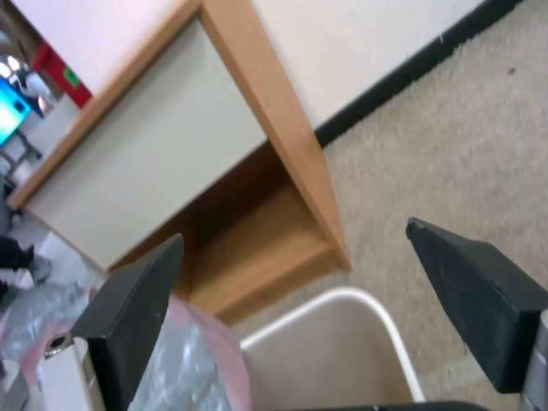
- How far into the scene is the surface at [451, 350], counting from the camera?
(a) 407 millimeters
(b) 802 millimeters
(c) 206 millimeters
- a
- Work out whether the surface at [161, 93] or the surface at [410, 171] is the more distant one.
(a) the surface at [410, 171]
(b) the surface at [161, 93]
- a
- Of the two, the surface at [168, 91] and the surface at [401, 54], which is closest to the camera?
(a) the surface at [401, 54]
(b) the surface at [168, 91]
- b
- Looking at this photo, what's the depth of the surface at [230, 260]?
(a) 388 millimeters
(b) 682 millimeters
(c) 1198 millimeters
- b
